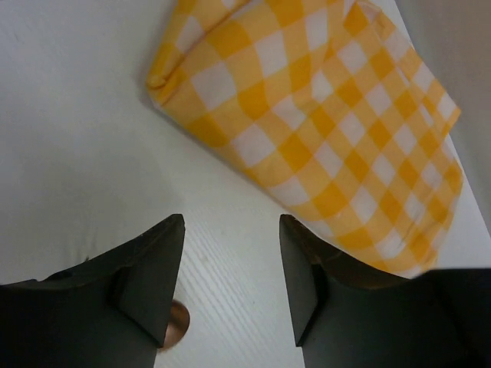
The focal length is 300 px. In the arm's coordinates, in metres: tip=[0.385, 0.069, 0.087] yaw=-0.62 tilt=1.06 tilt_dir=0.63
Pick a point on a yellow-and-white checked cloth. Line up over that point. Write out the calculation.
Yellow-and-white checked cloth: pixel (308, 92)
Spot straight below the gripper: (185, 219)
Error right in the image ≈ 0.098 m
Error up in the image ≈ 0.107 m
Image right, in the arm's axes = (cos(yaw), sin(yaw)) = (cos(-0.62), sin(-0.62)) = (0.814, -0.581)
Image up, in the arm's axes = (-sin(yaw), cos(yaw)) = (0.581, 0.814)
Move = error right × image right + error up × image up = 0.098 × (0.814, -0.581) + 0.107 × (0.581, 0.814) = (0.142, 0.030) m
Target = tip + move = (0.385, 0.069) + (0.142, 0.030) = (0.527, 0.099) m
Distance to move = √(0.142² + 0.030²) = 0.145 m
Already lined up (within 0.02 m)? 0.145 ≥ 0.02, so no
